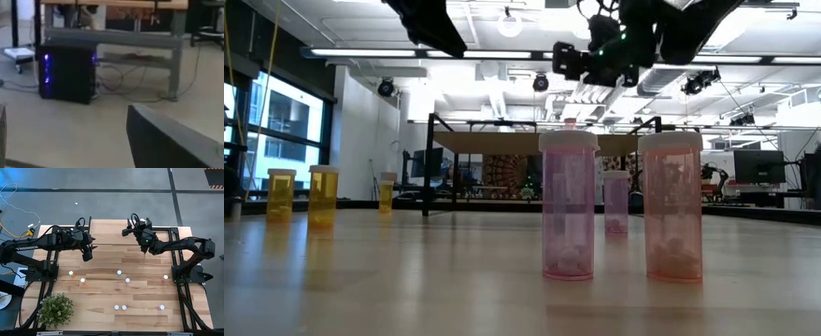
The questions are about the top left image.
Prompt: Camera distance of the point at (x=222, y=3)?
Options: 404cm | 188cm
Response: 404cm

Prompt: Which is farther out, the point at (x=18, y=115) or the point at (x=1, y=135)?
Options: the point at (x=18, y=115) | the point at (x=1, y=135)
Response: the point at (x=18, y=115)

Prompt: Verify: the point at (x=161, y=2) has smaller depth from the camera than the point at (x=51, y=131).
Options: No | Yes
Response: No

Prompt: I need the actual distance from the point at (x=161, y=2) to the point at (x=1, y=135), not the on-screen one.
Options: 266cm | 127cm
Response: 266cm

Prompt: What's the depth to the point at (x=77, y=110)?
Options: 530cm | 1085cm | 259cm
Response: 259cm

